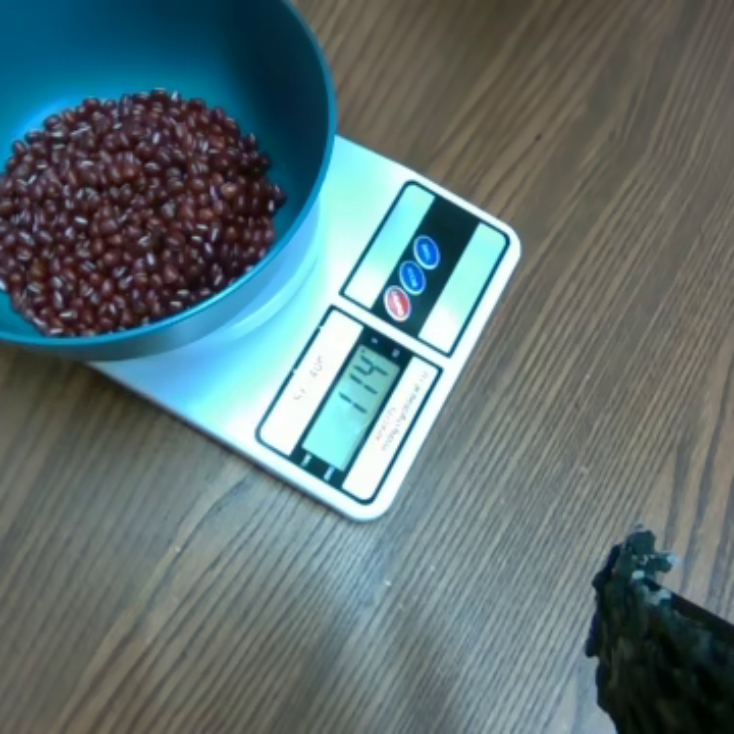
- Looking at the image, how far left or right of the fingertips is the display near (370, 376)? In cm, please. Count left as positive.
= -3.5
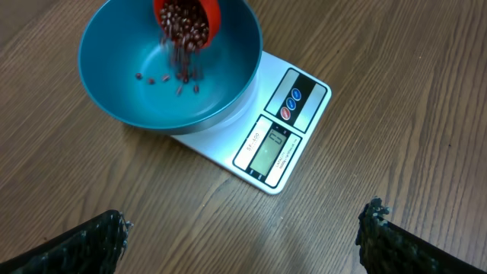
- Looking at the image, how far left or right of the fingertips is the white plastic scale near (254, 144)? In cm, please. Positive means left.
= -1.2
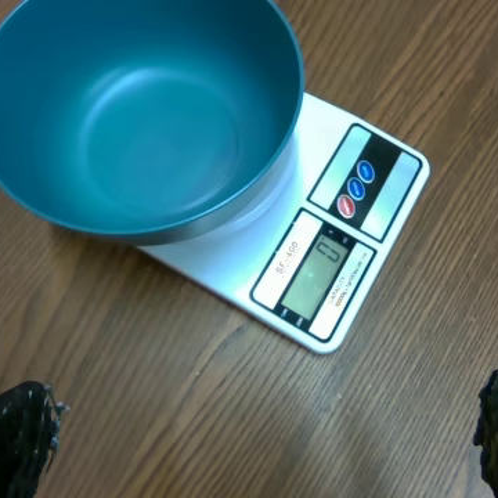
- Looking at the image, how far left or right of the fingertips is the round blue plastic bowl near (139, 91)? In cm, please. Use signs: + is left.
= +8.6
